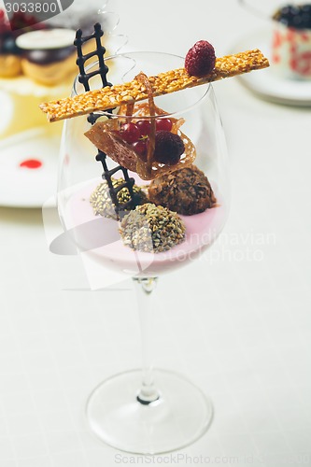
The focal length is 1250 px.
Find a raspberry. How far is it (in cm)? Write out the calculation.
Location: (200, 59)
Edge pixels: (193, 75), (206, 41)
Apparent span = √((206 − 193)² + (75 − 41)²) = 36 px
Actual span ≈ 2.0 cm
Distance = focal length × actual span / apparent span = 1250 × 2.0 / 36 = 69.4 cm
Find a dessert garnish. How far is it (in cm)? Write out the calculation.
Location: (156, 86)
Edge pixels: (42, 110), (266, 58)
Apparent span = √((266 − 42)² + (110 − 58)²) = 230 px
Actual span ≈ 12.6 cm
Distance = focal length × actual span / apparent span = 1250 × 12.6 / 230 = 68.5 cm
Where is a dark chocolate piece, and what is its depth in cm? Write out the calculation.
Location: (94, 118)
Edge pixels: (81, 30), (122, 215)
Apparent span = √((122 − 81)² + (215 − 30)²) = 189 px
Actual span ≈ 10.4 cm
Distance = focal length × actual span / apparent span = 1250 × 10.4 / 189 = 68.8 cm
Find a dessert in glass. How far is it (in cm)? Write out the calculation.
Location: (146, 212)
Edge pixels: (142, 451), (146, 55)
Apparent span = √((146 − 142)² + (451 − 55)²) = 396 px
Actual span ≈ 22.2 cm
Distance = focal length × actual span / apparent span = 1250 × 22.2 / 396 = 70.1 cm
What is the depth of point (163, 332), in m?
0.858
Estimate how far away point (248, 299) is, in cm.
88.3
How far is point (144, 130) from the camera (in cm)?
66.9
